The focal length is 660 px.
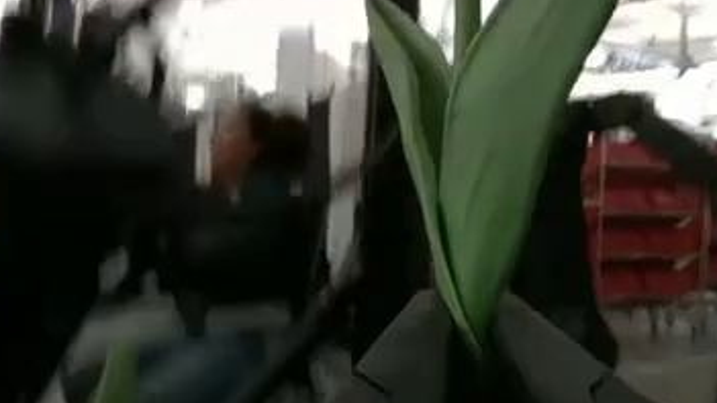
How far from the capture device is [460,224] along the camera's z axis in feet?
0.309

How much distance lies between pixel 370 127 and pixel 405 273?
5.21 inches

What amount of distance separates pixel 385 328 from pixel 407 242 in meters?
0.079

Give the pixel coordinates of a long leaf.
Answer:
[534,64]

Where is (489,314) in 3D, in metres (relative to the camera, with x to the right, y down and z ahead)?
(0.018, 0.016, 0.091)

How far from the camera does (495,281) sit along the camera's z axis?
9.1 cm

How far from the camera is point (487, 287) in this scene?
9.2cm

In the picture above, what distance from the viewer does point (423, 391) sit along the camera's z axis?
7.0 centimetres

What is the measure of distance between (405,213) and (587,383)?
1.705ft

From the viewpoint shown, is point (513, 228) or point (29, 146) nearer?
point (513, 228)

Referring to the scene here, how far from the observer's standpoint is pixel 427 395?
0.225 ft

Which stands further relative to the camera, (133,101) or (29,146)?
(133,101)

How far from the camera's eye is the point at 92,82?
0.230 meters

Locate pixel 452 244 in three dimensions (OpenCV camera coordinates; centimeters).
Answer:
(1.4, 0.6, 9.4)

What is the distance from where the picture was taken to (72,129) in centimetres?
20.1

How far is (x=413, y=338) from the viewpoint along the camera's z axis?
3.28 inches
